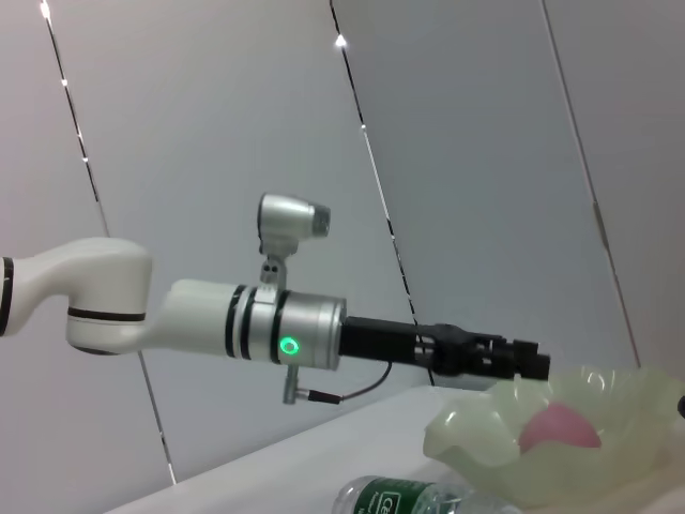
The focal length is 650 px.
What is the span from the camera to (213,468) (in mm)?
863

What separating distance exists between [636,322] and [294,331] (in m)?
0.35

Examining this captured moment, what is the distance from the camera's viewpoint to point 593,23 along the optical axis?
59.2cm

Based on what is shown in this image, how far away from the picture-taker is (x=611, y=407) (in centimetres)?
59.6

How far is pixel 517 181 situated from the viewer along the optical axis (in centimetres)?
72.8

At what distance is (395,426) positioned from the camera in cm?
81.6

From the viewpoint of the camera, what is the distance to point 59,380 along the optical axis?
0.80m

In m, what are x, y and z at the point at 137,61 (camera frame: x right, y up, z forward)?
(-0.282, 0.262, 0.869)

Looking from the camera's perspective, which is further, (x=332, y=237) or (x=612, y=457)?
(x=332, y=237)

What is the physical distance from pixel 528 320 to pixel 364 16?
1.575 feet

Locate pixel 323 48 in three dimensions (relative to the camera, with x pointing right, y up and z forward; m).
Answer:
(-0.039, 0.316, 0.979)

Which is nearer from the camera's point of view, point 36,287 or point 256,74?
point 36,287

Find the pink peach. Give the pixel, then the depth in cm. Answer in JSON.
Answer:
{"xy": [559, 429], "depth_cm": 52.4}

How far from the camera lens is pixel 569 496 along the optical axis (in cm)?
49.0

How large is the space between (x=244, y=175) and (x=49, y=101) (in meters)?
0.26

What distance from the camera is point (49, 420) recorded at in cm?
79.0

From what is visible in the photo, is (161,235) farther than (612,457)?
Yes

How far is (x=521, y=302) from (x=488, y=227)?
0.323 feet
